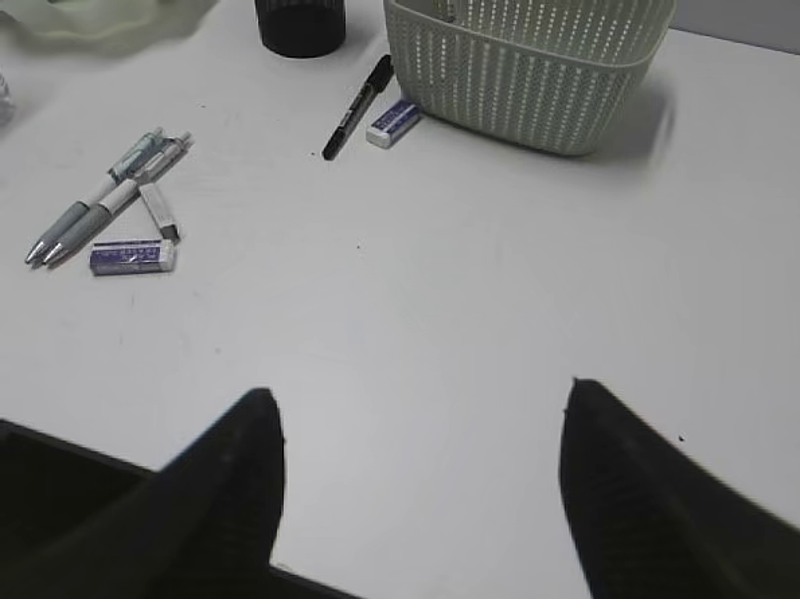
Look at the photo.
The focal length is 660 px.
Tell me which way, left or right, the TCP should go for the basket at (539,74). The answer is right.
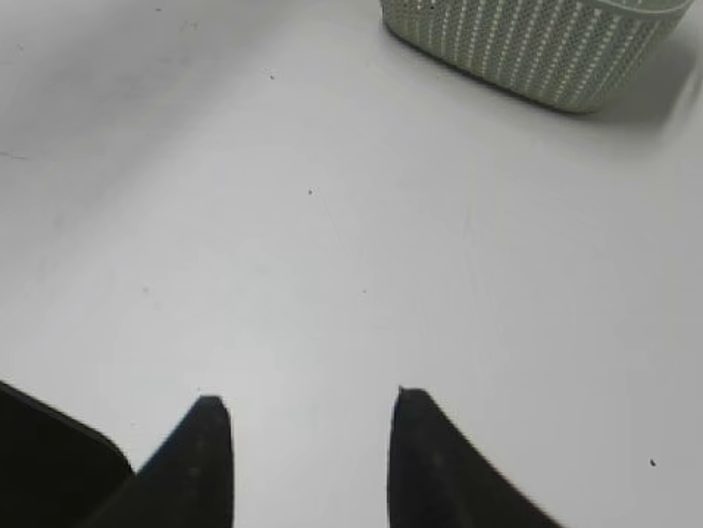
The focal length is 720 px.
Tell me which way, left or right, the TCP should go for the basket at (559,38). The answer is right.
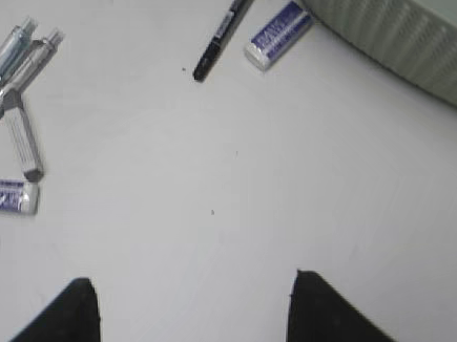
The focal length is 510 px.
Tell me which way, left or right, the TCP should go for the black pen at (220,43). The answer is right.
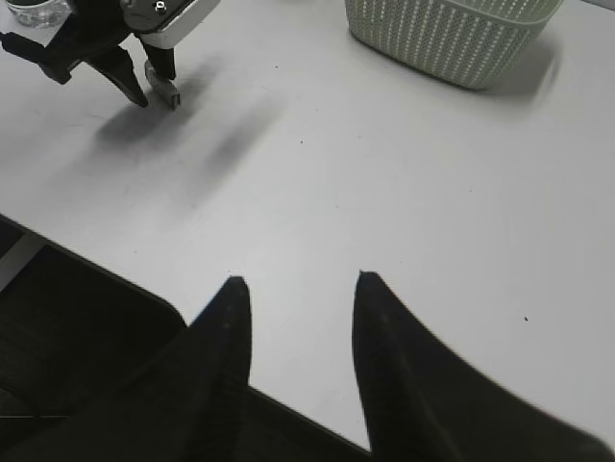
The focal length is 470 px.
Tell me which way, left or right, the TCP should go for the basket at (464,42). The answer is right.
